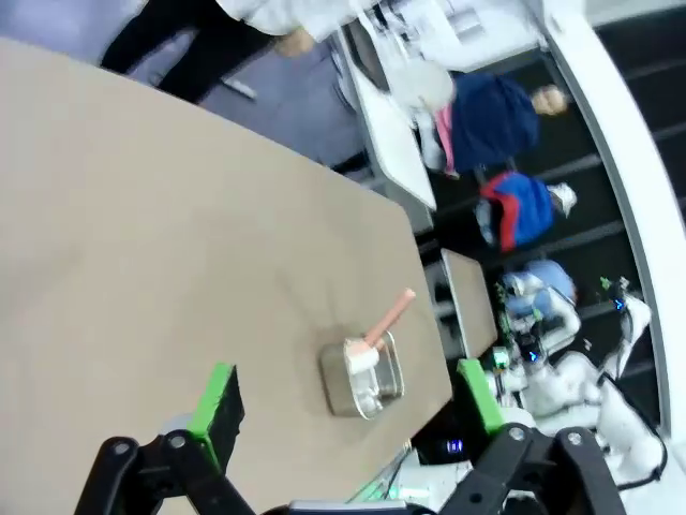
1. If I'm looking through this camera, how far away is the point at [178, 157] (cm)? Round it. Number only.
45
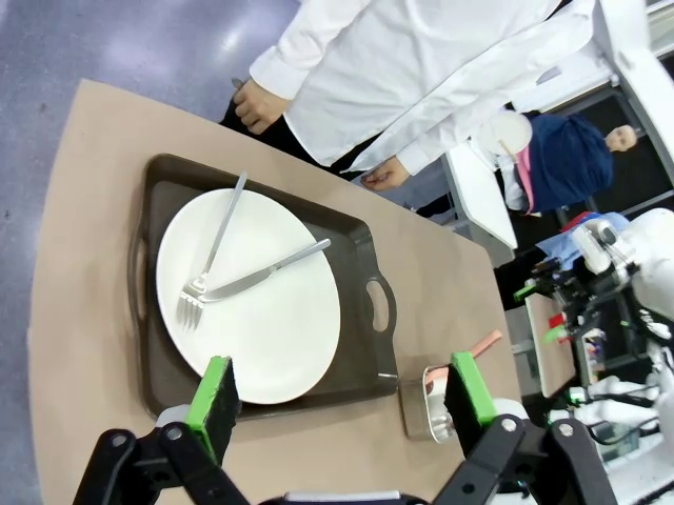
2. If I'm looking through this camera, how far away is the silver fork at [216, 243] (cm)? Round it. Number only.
40
